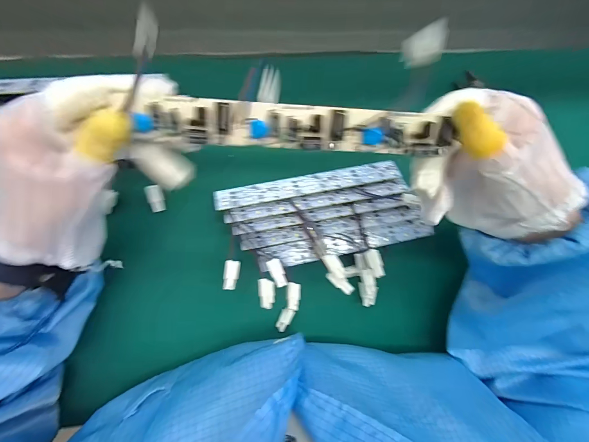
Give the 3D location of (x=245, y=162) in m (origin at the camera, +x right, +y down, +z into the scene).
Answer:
(-0.057, -0.068, 0.352)

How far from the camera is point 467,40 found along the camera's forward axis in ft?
1.350

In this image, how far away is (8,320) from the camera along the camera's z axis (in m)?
0.195

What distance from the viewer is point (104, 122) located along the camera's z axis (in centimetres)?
16.3

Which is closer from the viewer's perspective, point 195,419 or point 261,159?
point 195,419

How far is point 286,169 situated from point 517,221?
240 mm

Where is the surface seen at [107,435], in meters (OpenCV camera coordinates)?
(-0.141, 0.162, 0.227)

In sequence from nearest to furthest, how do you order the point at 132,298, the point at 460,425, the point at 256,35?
the point at 460,425
the point at 132,298
the point at 256,35

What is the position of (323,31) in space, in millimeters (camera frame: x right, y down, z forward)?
(48, -313, 498)

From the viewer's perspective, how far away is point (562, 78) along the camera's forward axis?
347 millimetres

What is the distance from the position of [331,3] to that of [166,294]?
0.501 metres

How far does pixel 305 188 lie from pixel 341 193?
40 mm

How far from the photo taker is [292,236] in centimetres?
30.8

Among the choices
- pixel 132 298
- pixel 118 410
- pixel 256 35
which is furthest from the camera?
pixel 256 35

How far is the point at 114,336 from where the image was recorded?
0.308 m

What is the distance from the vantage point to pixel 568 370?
10.73 inches

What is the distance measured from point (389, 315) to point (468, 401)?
10.0cm

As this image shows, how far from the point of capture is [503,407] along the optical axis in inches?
9.69

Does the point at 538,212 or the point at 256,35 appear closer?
the point at 538,212

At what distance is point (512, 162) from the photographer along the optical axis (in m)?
0.173

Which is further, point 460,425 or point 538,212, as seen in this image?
point 460,425

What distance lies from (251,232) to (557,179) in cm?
23.6

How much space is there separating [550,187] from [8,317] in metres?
0.348
